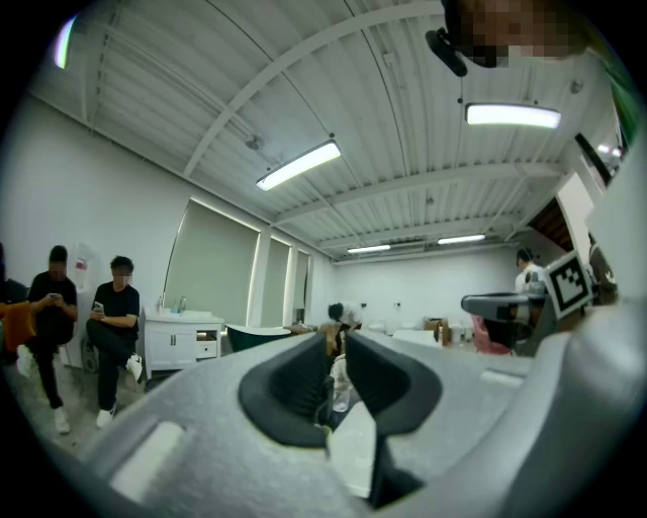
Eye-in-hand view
<question>Which of these two is further from the camera: the spot at pixel (x=431, y=227), the spot at pixel (x=420, y=243)?</question>
<answer>That's the spot at pixel (x=420, y=243).</answer>
<question>Which of these two is further from the camera: the spot at pixel (x=353, y=281), the spot at pixel (x=304, y=278)?</question>
<answer>That's the spot at pixel (x=353, y=281).</answer>
<question>Which of these two is further from the camera: the spot at pixel (x=281, y=251), the spot at pixel (x=214, y=258)?</question>
<answer>That's the spot at pixel (x=281, y=251).</answer>
<question>how far away is the spot at pixel (x=281, y=251) from the spot at pixel (x=420, y=243)
Report lengths in meters.</question>
<answer>About 3.54 m apart.</answer>
<question>Looking at this photo, what's the depth of the spot at pixel (x=340, y=260)? Report lengths in meters.</question>
<answer>Somewhere near 5.02 m.</answer>
